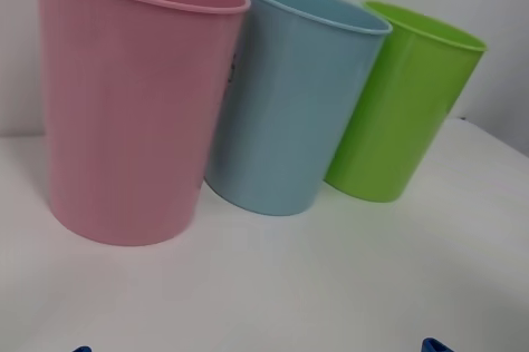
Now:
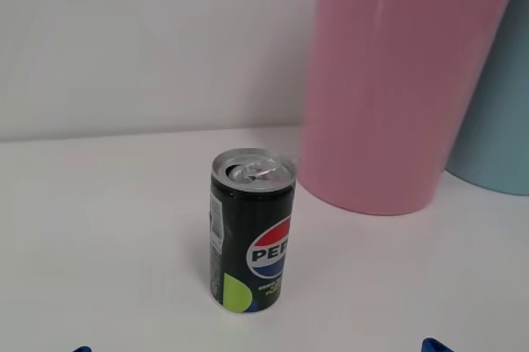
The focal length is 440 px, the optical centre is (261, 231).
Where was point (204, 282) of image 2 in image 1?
out of view
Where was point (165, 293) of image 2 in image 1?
out of view
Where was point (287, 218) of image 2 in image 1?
out of view
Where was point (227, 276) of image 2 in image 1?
out of view
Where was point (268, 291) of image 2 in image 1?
out of view
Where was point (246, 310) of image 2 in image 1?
out of view
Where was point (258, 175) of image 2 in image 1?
out of view
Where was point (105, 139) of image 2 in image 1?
out of view
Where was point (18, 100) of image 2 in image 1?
out of view
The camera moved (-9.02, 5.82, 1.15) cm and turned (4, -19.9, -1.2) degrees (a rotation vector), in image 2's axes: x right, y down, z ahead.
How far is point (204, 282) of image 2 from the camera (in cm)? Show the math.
Match in image 1: out of view, so can't triangulate
Depth by eye: about 33.2 cm
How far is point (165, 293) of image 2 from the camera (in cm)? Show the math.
Match in image 1: out of view, so can't triangulate
Depth by eye: about 32.0 cm
